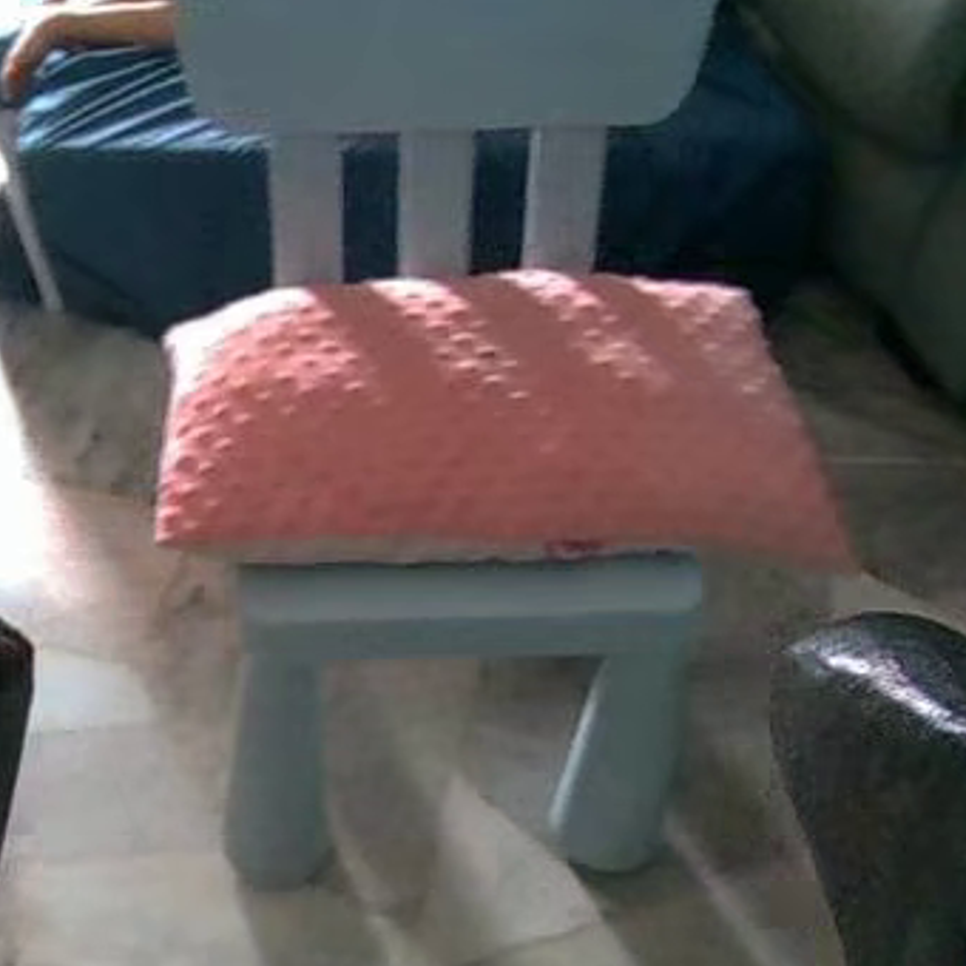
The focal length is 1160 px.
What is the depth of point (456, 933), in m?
0.84
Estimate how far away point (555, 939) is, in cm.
83.4
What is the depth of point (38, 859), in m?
0.87
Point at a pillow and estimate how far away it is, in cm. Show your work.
Position in the image: (515, 416)
Edge pixels: (170, 412), (801, 422)
Apparent size = sqrt((801 - 170)^2 + (422 - 412)^2) = 631 px
True size ≈ 38.5 cm
Depth = focal length * true size / apparent size = 1160 * 38.5 / 631 = 70.8 cm
